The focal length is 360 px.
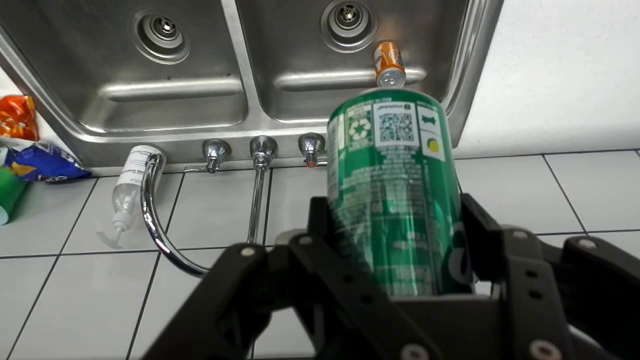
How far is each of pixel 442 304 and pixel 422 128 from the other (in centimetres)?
7.5

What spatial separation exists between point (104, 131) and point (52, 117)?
90mm

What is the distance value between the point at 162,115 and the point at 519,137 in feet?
2.502

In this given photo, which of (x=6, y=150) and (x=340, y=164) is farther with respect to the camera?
(x=6, y=150)

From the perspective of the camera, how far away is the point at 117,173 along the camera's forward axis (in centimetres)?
84.1

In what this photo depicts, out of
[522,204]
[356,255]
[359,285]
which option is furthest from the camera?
[522,204]

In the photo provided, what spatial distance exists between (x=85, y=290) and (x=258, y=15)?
595 mm

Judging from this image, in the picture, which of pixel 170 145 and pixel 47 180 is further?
pixel 47 180

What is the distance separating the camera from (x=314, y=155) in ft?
2.475

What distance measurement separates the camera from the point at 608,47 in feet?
2.021

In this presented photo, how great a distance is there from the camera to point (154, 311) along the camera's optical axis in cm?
63.0

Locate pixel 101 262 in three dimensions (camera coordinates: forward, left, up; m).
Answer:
(0.701, 0.426, -0.166)

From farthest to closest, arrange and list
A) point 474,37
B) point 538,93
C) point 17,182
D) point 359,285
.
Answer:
point 17,182
point 538,93
point 474,37
point 359,285

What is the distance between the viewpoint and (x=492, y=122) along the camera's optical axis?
746 millimetres

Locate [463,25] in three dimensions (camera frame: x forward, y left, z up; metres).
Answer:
(0.592, -0.228, 0.244)

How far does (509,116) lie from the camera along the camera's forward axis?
735 millimetres

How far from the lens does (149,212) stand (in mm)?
479

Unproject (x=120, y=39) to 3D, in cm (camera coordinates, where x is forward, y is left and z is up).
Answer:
(73.2, 40.7, 27.3)

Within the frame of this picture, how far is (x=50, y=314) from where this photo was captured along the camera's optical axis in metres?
0.635

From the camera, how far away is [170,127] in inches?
29.94

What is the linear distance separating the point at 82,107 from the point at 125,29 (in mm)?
187

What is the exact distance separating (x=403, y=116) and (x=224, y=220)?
25.95 inches

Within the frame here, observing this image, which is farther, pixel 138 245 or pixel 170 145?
pixel 170 145
